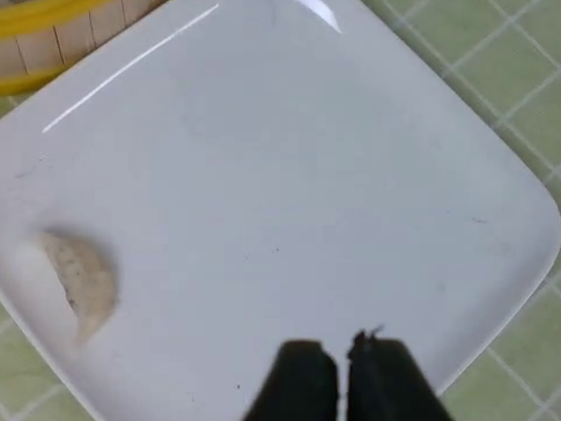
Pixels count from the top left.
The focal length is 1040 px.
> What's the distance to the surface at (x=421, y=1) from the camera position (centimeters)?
57.2 cm
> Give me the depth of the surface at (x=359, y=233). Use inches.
20.4 in
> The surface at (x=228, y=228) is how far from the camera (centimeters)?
51.4 cm
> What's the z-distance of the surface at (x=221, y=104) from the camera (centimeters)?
53.5 cm
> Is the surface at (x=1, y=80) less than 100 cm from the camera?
yes
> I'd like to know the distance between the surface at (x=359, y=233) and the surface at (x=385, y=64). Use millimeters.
93 mm
